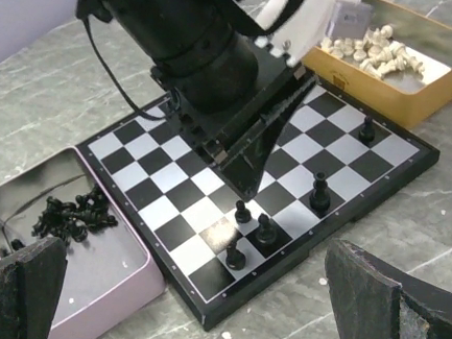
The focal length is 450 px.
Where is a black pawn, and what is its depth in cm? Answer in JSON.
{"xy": [318, 200], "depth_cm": 41.5}
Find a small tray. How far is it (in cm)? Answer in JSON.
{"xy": [110, 294], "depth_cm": 36.9}
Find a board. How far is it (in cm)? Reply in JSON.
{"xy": [176, 200], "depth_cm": 45.5}
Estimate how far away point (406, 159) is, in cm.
43.5
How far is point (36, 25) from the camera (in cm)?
75.9
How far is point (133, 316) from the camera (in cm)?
40.3
